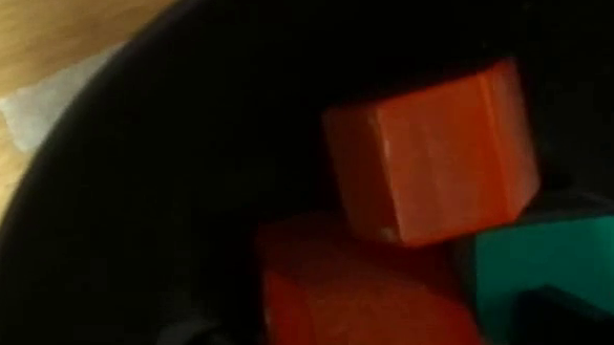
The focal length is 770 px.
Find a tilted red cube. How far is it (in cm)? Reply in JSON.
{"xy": [437, 160], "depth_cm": 13.4}
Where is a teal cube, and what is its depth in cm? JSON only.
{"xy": [557, 258], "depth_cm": 14.2}
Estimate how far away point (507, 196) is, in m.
0.135
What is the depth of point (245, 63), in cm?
14.6
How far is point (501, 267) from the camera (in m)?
0.144
